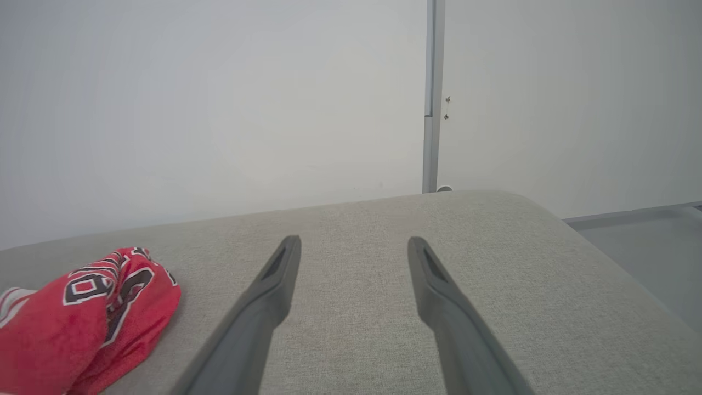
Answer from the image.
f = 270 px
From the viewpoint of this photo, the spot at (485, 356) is 0.061 m away.
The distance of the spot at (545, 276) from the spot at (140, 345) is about 0.402 m.
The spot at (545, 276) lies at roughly 0.288 m from the camera.
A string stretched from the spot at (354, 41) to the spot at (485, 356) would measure 0.556 m.
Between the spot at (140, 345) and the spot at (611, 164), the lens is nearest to the spot at (140, 345).
